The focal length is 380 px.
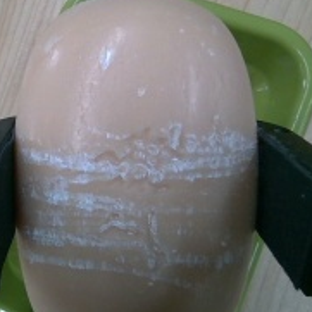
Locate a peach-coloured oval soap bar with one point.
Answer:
(138, 166)

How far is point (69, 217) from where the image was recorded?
72 mm

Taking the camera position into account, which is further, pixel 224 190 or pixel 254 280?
pixel 254 280

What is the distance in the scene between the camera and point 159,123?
0.071 meters

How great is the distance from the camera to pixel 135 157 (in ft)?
0.232

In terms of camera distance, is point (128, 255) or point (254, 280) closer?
point (128, 255)

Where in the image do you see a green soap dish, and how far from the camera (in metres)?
(287, 69), 0.131 metres

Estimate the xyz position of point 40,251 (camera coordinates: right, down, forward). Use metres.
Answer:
(-0.024, 0.019, 0.074)

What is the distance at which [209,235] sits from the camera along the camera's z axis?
0.076 m

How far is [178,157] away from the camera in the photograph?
72 mm

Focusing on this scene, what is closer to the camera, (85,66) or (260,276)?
(85,66)

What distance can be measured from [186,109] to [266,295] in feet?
0.375

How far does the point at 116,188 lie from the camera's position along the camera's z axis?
2.80 inches

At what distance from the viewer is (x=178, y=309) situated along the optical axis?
77 millimetres

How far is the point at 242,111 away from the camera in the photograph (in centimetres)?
8.0

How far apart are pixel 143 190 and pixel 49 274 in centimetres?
2.7

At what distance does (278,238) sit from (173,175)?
0.028m

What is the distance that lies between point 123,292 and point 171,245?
0.013 metres

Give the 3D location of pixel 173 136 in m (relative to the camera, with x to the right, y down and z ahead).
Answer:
(0.003, -0.004, 0.072)
